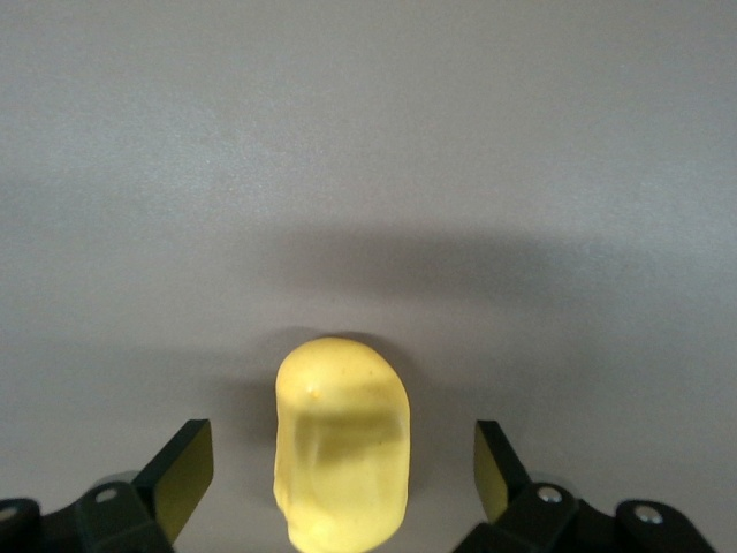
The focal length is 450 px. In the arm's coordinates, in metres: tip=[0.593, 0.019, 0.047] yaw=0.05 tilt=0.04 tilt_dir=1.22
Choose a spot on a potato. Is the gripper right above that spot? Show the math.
Potato: pixel (342, 445)
Where the gripper would land: (343, 450)
Gap right in the picture ≈ 0.000 m
Gap up in the picture ≈ 0.007 m
Picture right, in the arm's axes = (cos(yaw), sin(yaw)) = (cos(0.05), sin(0.05)) = (0.999, 0.050)
Picture up, in the arm's axes = (-sin(yaw), cos(yaw)) = (-0.050, 0.999)
Move = gap right * picture right + gap up * picture up = 0.000 * (0.999, 0.050) + 0.007 * (-0.050, 0.999) = (0.000, 0.007) m
Target = tip + move = (0.593, 0.019) + (0.000, 0.007) = (0.593, 0.026) m
Distance to move = sqrt(0.000^2 + 0.007^2) = 0.007 m
Lined up (within 0.02 m)? 0.007 < 0.02, so yes
